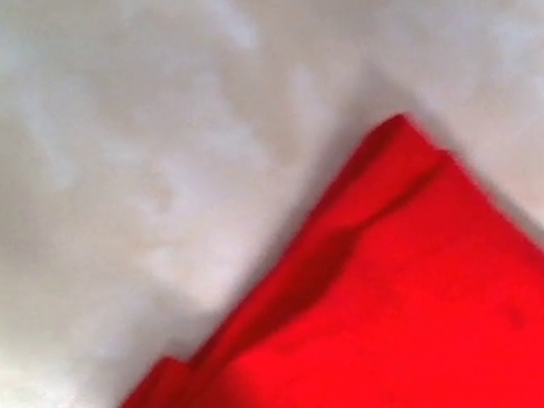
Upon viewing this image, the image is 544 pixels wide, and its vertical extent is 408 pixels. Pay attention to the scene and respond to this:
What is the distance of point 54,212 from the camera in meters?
0.13

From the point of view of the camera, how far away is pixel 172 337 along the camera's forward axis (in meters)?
0.14

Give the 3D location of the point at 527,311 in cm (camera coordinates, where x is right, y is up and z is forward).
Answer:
(6.8, -2.9, 16.3)

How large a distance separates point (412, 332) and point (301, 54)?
72 millimetres

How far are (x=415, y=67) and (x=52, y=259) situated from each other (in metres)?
0.09

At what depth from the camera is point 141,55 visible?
5.29 inches

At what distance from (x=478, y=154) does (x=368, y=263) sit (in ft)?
0.14

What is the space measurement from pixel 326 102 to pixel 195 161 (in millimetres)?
33

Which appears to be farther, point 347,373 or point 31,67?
point 347,373

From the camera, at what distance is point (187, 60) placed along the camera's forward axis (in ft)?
0.45

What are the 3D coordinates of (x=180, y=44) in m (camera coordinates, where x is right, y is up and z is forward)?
(-0.019, 0.033, 0.136)

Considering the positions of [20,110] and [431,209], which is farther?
[431,209]

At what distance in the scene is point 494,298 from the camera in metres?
0.16

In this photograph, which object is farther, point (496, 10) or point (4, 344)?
point (496, 10)

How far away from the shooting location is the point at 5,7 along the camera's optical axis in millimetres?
126

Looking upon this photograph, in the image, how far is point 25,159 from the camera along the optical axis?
13.0 centimetres

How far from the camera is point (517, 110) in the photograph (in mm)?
162

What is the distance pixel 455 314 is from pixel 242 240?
0.191ft

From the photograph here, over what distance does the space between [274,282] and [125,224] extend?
0.04 meters

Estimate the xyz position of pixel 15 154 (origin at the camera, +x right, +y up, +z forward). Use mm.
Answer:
(-50, 10, 130)

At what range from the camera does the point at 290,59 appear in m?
0.14
